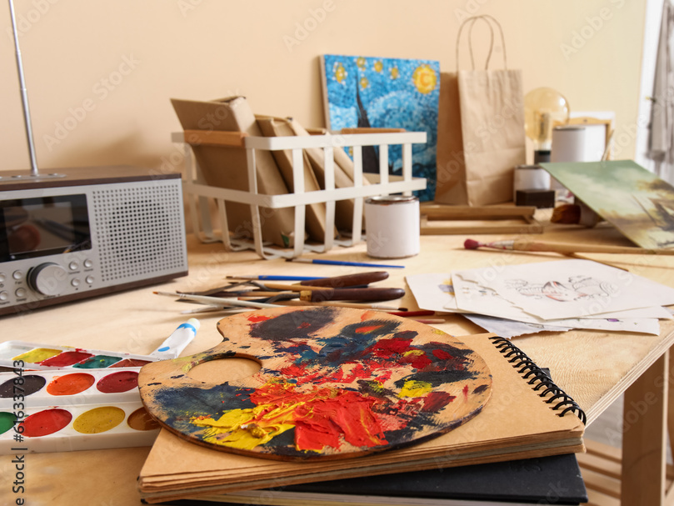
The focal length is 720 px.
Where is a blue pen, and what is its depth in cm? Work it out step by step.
Location: (344, 263)
Edges: (287, 259), (404, 267)
Apparent size = sqrt((404 - 287)^2 + (267 - 259)^2) = 117 px
Physical size: about 15.5 cm
Distance = focal length * physical size / apparent size = 720 * 15.5 / 117 = 95.4 cm
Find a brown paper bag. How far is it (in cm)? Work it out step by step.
Location: (479, 129)
Edges: (474, 204), (487, 16)
Apparent size = sqrt((487 - 474)^2 + (204 - 16)^2) = 188 px
Physical size: about 35.2 cm
Distance = focal length * physical size / apparent size = 720 * 35.2 / 188 = 134.8 cm
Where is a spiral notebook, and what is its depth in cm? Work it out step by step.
Location: (475, 441)
Edges: (138, 488), (575, 404)
Apparent size = sqrt((575 - 138)^2 + (488 - 404)^2) = 445 px
Physical size: about 28.7 cm
Distance = focal length * physical size / apparent size = 720 * 28.7 / 445 = 46.4 cm
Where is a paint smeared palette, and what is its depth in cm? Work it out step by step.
Location: (319, 384)
Edges: (142, 392), (489, 377)
Apparent size = sqrt((489 - 142)^2 + (392 - 377)^2) = 347 px
Physical size: about 25.1 cm
Distance = focal length * physical size / apparent size = 720 * 25.1 / 347 = 52.1 cm
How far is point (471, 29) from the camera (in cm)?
167.5
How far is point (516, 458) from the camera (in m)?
0.474
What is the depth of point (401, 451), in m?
0.461
